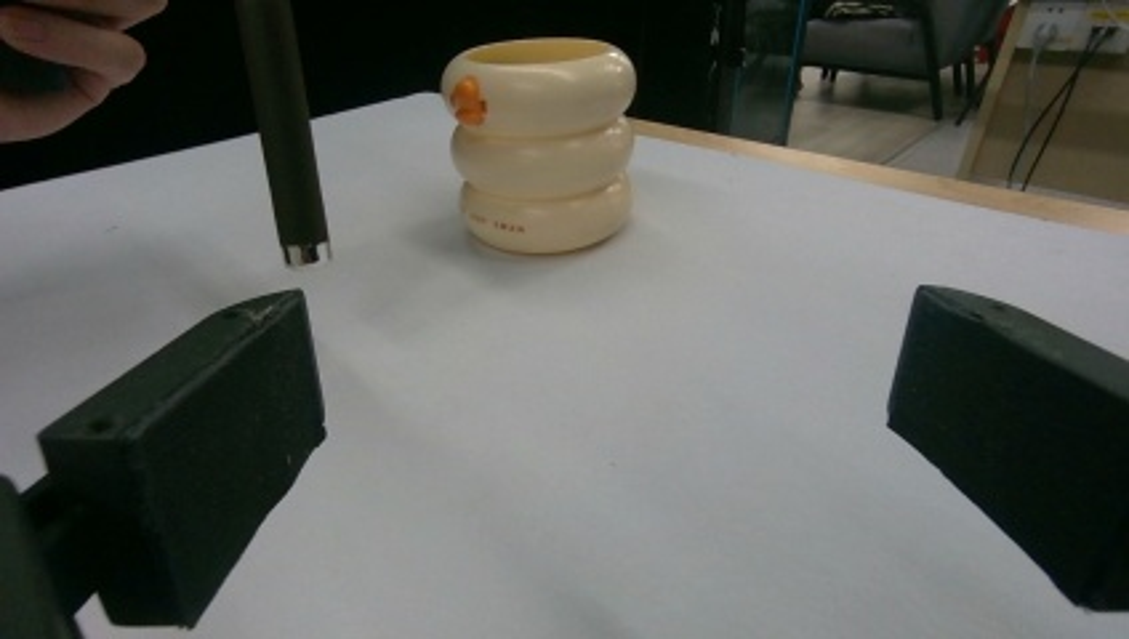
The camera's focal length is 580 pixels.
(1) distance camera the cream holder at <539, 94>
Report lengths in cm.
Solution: 27.4
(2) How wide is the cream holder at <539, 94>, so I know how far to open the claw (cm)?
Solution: 9.8
